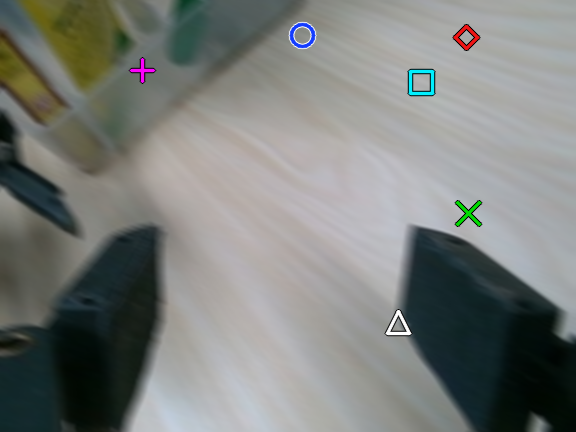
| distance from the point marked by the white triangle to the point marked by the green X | 5.5 centimetres |
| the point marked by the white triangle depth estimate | 17.5 centimetres |
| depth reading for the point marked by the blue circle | 31.0 centimetres |
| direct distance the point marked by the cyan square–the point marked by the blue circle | 10.4 centimetres |
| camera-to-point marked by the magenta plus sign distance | 27.7 centimetres |
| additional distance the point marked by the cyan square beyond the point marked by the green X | 5.3 centimetres |
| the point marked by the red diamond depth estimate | 25.2 centimetres |
